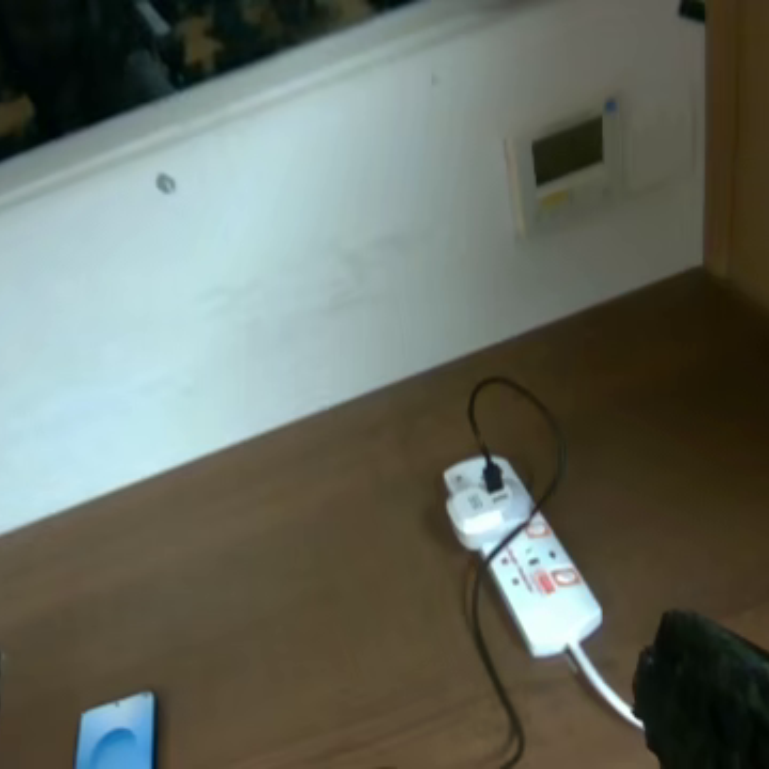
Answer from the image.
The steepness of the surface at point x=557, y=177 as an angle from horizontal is 90°.
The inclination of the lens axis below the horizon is 39°.
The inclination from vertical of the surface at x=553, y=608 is 88°.
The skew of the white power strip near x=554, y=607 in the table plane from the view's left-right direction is 70°.
